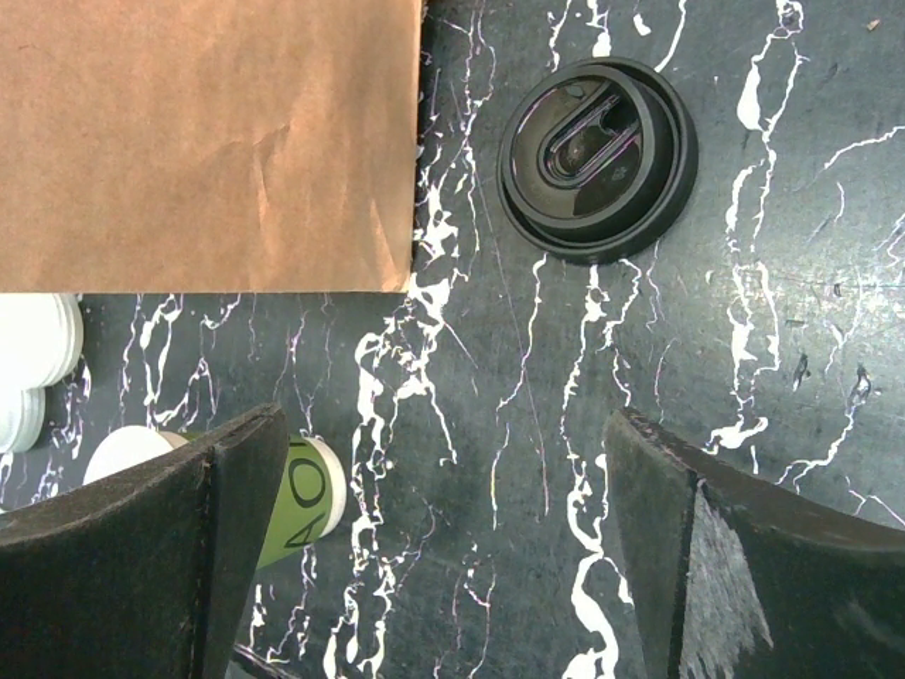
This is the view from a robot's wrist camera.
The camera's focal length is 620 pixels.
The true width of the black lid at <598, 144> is 8 centimeters.
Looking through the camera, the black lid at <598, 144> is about 26 centimeters away.
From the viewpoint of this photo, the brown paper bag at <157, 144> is 21 centimeters away.
